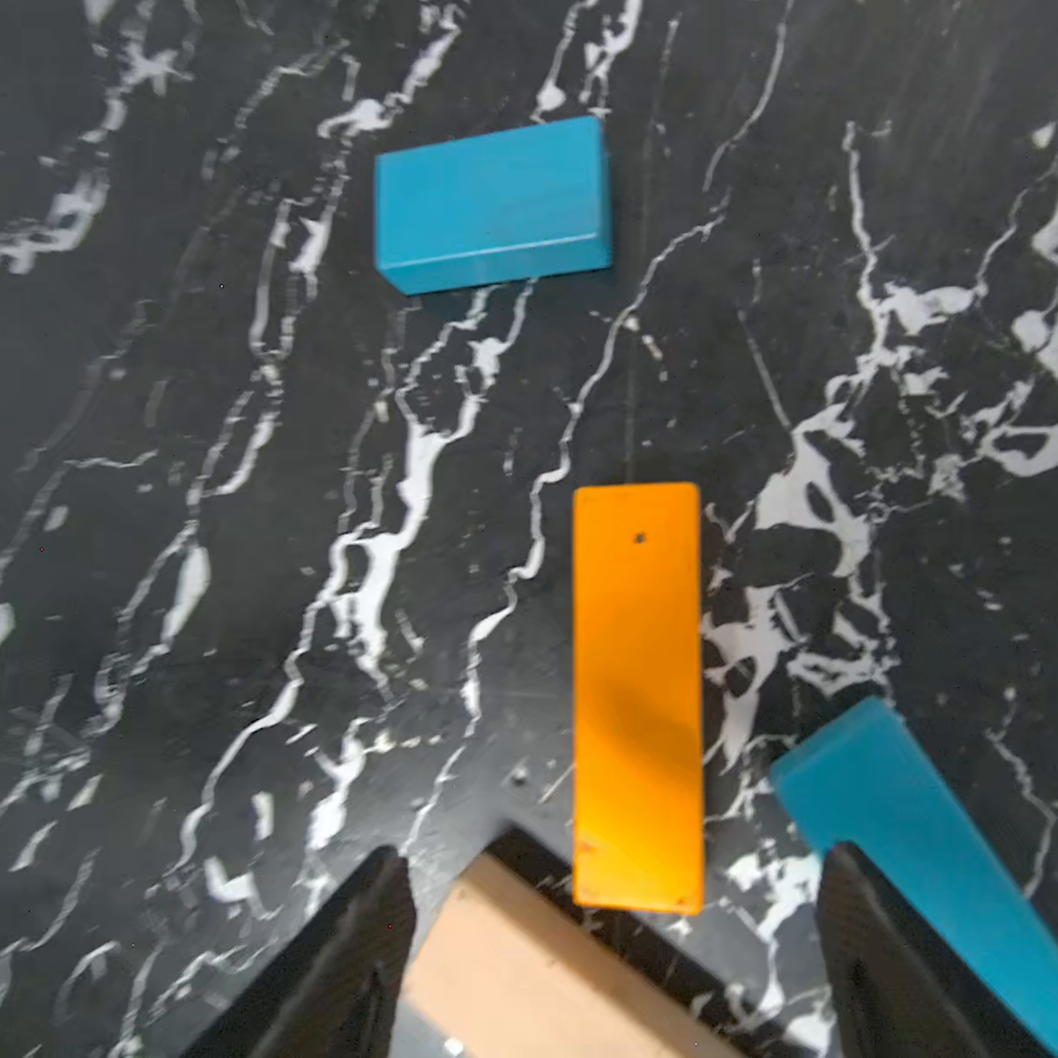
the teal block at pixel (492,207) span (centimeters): 6.1
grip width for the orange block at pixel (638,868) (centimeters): 2.8
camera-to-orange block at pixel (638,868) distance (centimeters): 12.8
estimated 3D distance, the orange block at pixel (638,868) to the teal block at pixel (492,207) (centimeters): 14.9
